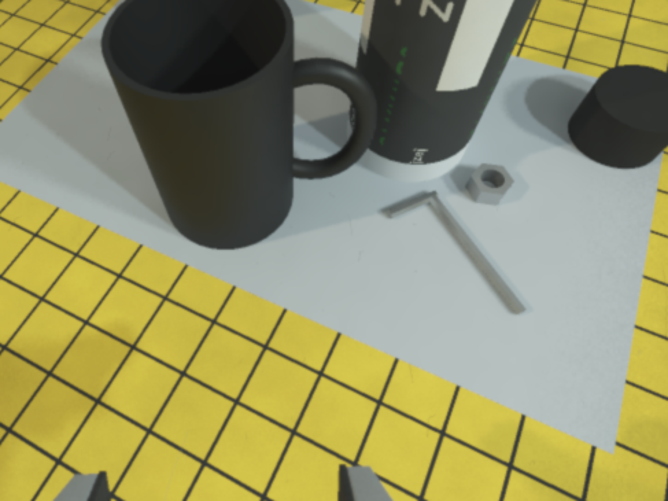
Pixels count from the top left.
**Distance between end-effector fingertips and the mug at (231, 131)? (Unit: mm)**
approximately 120mm

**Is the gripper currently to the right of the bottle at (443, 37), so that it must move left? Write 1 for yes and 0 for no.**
0

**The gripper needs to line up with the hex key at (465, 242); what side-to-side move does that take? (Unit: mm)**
right: 113mm

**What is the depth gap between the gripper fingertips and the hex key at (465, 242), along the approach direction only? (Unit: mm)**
approximately 146mm

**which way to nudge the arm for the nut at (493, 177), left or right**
right

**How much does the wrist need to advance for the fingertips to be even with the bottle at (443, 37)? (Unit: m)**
approximately 0.119m

